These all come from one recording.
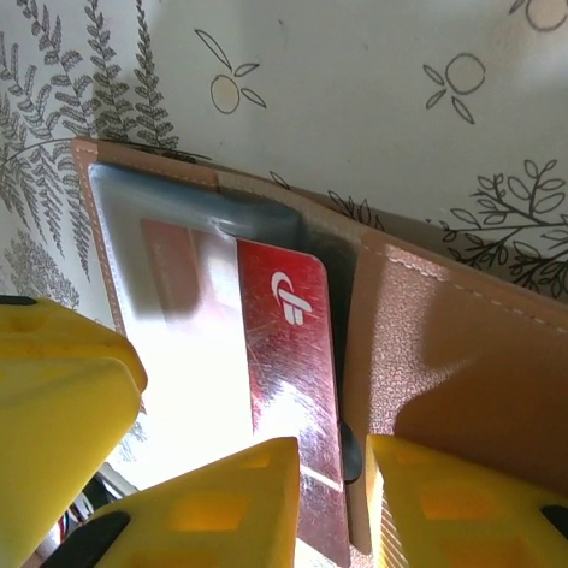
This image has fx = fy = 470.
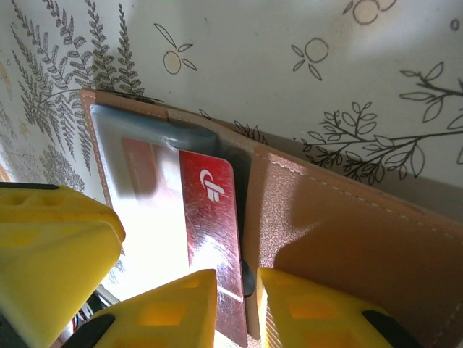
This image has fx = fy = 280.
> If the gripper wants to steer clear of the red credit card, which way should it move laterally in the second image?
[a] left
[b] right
b
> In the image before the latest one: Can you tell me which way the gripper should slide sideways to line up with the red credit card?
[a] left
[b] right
a
